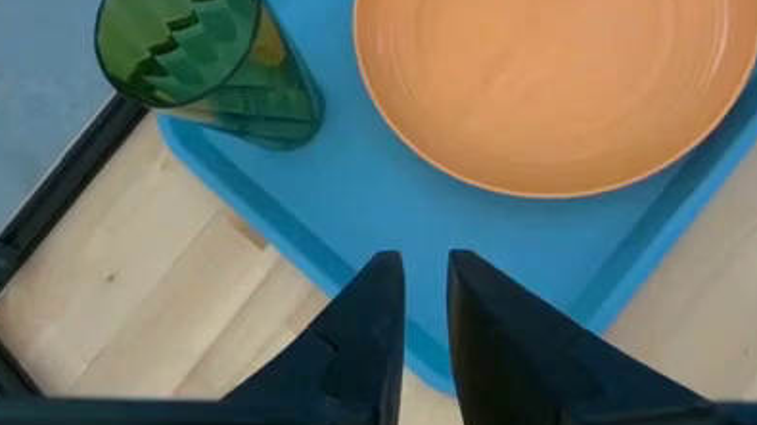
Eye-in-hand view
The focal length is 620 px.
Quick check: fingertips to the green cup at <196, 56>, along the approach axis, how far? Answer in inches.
10.7 inches from the fingertips.
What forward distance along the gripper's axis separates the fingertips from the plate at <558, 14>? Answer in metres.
0.326 metres along the approach axis.
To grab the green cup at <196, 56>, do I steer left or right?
From what I can see, left.
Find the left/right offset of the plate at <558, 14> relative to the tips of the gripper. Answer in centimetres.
11.9 centimetres to the right.
